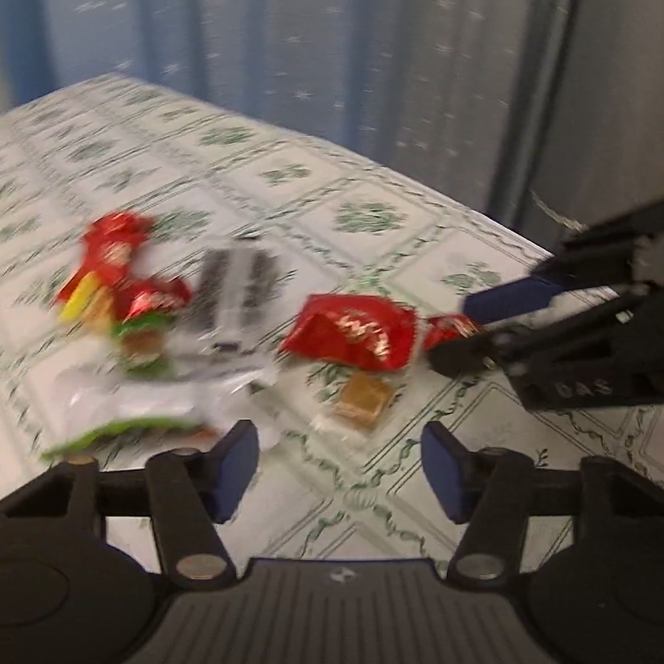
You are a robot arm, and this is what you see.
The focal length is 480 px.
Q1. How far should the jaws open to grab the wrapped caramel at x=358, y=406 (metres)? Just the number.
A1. 0.021

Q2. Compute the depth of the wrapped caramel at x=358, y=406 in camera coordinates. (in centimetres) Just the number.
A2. 21.0

